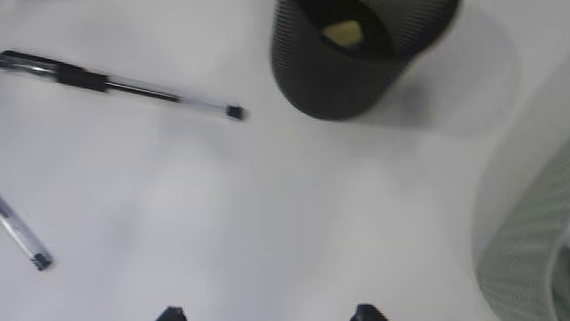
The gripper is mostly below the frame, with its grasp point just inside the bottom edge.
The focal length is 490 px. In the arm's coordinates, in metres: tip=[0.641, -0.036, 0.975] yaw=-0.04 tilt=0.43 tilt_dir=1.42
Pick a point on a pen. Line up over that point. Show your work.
Pen: pixel (11, 61)
Spot straight below the gripper: (246, 258)
Error right in the image: about -0.140 m
Error up in the image: about 0.120 m
Image right, in the arm's axes = (cos(yaw), sin(yaw)) = (cos(-0.04), sin(-0.04)) = (0.999, -0.040)
Image up, in the arm's axes = (-sin(yaw), cos(yaw)) = (0.040, 0.999)
Move = error right * image right + error up * image up = -0.140 * (0.999, -0.040) + 0.120 * (0.040, 0.999) = (-0.135, 0.125) m
New position = tip + move = (0.641, -0.036) + (-0.135, 0.125) = (0.506, 0.089) m
Length of the move = sqrt((-0.135)^2 + 0.125^2) = 0.184 m
Already lined up (within 0.02 m)? 0.184 >= 0.02, so no
